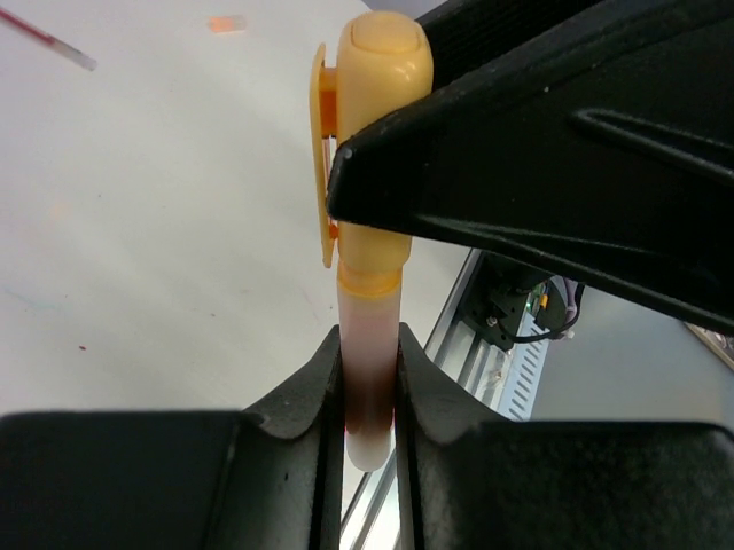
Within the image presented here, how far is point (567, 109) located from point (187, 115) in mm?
397

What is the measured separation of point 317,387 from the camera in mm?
94

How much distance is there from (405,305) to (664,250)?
346 mm

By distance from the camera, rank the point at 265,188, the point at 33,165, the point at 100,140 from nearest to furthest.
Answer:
the point at 33,165 → the point at 100,140 → the point at 265,188

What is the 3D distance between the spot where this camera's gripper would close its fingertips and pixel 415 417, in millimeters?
71

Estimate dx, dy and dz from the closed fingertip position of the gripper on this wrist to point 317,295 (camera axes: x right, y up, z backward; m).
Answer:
(-0.046, 0.003, -0.229)

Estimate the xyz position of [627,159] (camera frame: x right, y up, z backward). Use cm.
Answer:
(3.6, 1.7, -6.3)

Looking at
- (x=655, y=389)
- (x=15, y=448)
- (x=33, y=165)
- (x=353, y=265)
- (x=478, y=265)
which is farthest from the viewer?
(x=655, y=389)

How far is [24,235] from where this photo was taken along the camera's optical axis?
286 millimetres

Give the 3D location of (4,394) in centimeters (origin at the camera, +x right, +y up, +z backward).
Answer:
(-20.7, -6.6, -24.8)

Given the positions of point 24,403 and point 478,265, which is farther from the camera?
point 478,265

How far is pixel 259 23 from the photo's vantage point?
1.591 feet

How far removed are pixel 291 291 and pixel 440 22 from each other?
1.003ft

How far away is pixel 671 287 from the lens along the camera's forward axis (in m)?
0.078

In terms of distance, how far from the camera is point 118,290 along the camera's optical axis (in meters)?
0.301

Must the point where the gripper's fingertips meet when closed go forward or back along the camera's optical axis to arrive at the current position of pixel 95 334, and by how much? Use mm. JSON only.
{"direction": "forward", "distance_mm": 134}

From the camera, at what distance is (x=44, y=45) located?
0.347m

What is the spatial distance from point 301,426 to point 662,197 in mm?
67

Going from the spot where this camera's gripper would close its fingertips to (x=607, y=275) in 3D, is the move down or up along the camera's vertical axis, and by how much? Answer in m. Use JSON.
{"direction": "up", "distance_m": 0.019}

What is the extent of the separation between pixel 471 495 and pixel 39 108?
407 millimetres

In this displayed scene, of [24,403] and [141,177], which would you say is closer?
[24,403]

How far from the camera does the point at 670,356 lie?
61.9 cm

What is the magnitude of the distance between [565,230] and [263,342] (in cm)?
29.4

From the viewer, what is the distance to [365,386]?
0.370ft

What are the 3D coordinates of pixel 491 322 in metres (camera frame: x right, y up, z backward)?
(0.118, -0.046, -0.450)

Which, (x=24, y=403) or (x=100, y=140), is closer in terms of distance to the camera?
(x=24, y=403)

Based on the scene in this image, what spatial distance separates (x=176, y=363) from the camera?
30.0cm
